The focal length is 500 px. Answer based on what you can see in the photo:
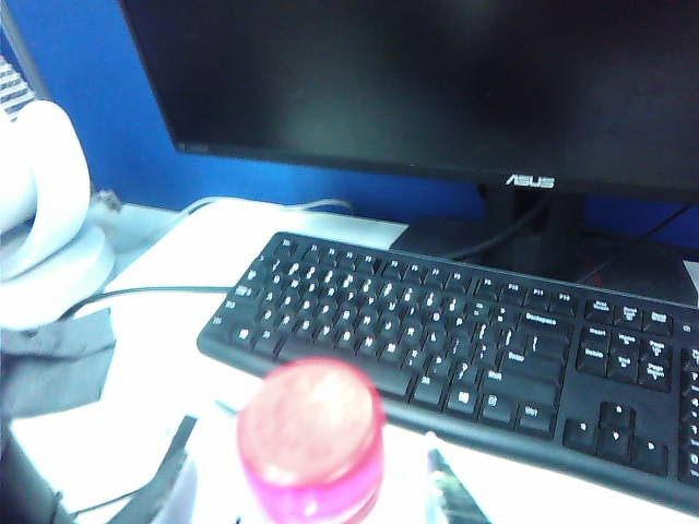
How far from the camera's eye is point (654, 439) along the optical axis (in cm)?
30.7

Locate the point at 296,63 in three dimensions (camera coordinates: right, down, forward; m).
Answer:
(-0.041, -0.136, 0.346)

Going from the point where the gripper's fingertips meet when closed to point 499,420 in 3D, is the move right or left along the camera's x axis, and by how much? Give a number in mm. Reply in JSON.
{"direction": "right", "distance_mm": 105}

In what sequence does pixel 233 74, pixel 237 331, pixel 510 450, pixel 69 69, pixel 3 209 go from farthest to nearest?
pixel 69 69 → pixel 3 209 → pixel 237 331 → pixel 233 74 → pixel 510 450

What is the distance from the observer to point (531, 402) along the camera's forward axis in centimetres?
33.6

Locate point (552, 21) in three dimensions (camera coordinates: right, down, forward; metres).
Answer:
(0.106, -0.130, 0.270)

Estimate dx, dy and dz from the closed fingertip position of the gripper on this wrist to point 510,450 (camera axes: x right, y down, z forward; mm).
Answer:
(110, 87, 230)

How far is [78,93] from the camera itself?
2.087 feet

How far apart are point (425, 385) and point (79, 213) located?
16.23 inches

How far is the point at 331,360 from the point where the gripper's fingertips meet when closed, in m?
0.292

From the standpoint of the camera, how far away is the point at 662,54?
0.261m

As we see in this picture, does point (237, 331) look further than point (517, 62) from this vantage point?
Yes

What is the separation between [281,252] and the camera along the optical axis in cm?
47.8

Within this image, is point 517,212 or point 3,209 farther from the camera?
point 3,209

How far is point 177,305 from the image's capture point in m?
0.481

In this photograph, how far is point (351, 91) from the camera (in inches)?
13.51

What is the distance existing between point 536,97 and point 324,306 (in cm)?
22.9

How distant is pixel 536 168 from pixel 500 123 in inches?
1.54

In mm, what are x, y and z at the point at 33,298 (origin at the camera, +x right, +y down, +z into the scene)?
(-332, 39, 514)

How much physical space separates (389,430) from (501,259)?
17.3cm

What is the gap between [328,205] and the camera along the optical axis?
23.19 inches

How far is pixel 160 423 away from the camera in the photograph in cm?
37.8

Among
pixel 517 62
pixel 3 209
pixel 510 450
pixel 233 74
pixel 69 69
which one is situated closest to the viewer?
pixel 517 62

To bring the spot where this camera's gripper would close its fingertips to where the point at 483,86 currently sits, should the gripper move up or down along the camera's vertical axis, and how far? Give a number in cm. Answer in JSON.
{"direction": "up", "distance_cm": 14.4}

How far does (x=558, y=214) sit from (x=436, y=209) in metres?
0.166

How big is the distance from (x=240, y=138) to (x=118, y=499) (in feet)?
0.913

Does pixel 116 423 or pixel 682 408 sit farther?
pixel 116 423
